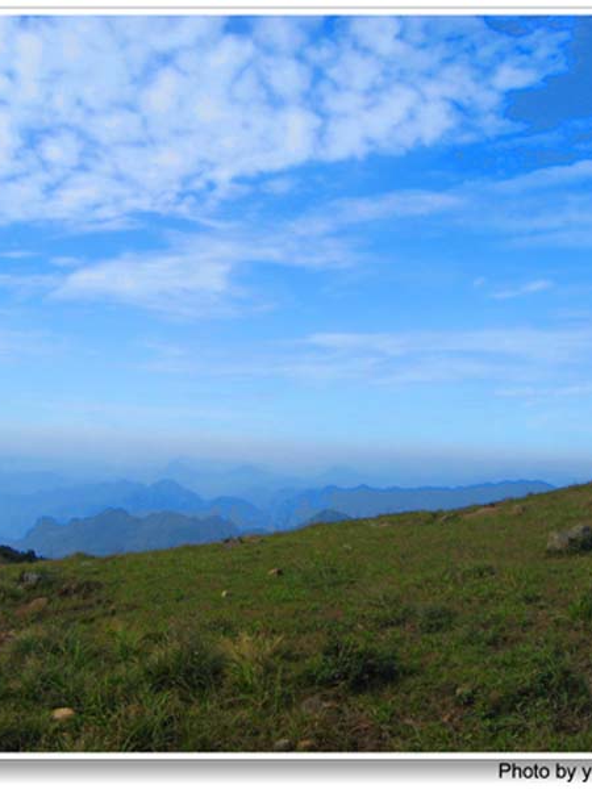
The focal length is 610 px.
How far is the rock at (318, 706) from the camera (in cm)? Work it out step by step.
Opposite edges: (300, 703), (338, 707)
Physical span ~ 40.7 cm
Apparent span = sqrt((338 - 300)**2 + (707 - 703)**2) = 38 px
Depth = focal length * physical span / apparent span = 610 * 40.7 / 38 = 653.3 cm
